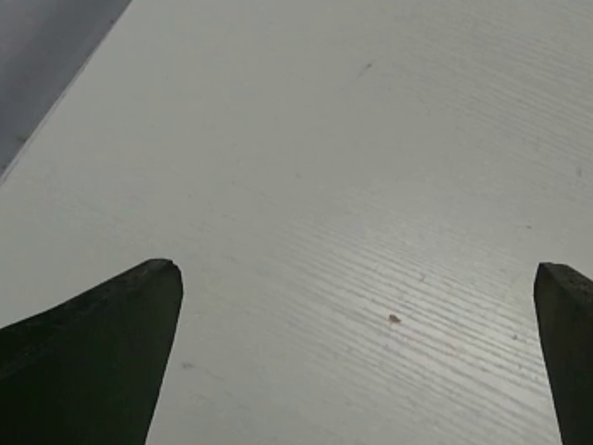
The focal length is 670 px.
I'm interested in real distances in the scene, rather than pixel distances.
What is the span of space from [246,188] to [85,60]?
6.65 inches

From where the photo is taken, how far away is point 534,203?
401mm

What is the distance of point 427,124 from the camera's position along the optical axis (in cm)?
42.3

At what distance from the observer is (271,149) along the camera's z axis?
0.423m

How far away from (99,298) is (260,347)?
27.0 centimetres

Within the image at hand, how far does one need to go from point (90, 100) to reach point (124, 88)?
22mm

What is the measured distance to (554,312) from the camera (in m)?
0.131

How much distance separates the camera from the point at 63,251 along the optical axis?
1.345ft

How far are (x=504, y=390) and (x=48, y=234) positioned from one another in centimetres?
28.1

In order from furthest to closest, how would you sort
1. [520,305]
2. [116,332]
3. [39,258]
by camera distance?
[39,258]
[520,305]
[116,332]

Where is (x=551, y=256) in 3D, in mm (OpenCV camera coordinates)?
(155, 21, 390)

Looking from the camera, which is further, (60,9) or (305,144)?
(60,9)

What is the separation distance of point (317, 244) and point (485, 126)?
0.134m

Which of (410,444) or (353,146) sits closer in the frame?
(410,444)

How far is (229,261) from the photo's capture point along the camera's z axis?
1.316 feet

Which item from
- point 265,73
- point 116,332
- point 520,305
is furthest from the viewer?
point 265,73

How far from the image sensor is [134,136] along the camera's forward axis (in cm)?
43.2

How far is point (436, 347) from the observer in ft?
1.238

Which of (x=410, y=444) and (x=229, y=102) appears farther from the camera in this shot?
(x=229, y=102)

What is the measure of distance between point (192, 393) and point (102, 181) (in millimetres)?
141

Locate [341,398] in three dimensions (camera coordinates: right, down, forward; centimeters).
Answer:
(2.5, 9.8, 37.2)

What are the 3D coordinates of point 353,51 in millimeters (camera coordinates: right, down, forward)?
(38, -115, 443)

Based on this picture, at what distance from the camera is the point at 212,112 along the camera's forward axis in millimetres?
434
